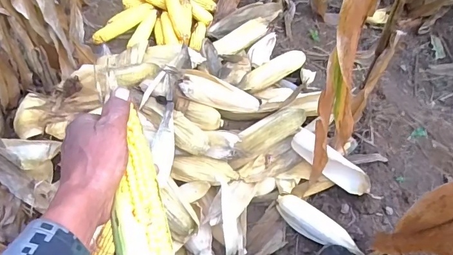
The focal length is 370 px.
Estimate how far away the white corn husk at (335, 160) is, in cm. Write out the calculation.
Opposite edges: (294, 135), (369, 192)
True size ~ 22.2 cm
Size in pixels = sqrt((369 - 294)**2 + (192 - 135)**2) = 94 px
Depth = focal length * true size / size in pixels = 370 * 22.2 / 94 = 87.4 cm
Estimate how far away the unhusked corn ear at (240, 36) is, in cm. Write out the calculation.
Opposite edges: (217, 53), (268, 22)
True size ~ 19.1 cm
Size in pixels = sqrt((268 - 217)**2 + (53 - 22)**2) = 60 px
Depth = focal length * true size / size in pixels = 370 * 19.1 / 60 = 117.8 cm
